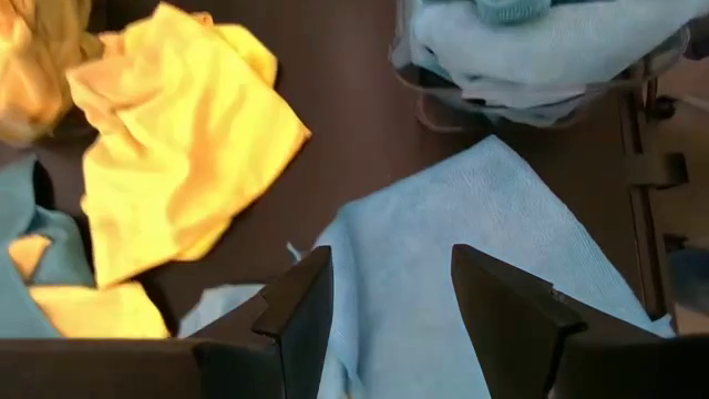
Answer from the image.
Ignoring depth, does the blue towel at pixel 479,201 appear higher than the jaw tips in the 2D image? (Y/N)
Y.
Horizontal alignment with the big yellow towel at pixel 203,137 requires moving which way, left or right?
I'm going with left.
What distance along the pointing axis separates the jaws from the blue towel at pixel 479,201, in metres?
About 0.186 metres along the axis.
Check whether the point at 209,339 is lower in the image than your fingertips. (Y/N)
Y.
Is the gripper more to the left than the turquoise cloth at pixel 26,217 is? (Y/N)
N
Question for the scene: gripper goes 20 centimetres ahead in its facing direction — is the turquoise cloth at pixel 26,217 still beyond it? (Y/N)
Y
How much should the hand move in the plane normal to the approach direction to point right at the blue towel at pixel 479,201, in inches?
The in-plane displacement from the gripper axis to the blue towel at pixel 479,201 amounts to 3.6 inches to the right and 1.8 inches down.
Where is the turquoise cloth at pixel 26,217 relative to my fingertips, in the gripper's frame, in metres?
The TCP reaches the turquoise cloth at pixel 26,217 after a tool-frame translation of 0.356 metres to the left, 0.085 metres down and 0.245 metres forward.
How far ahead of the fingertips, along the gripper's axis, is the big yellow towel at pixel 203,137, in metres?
I'd say 0.234 metres.
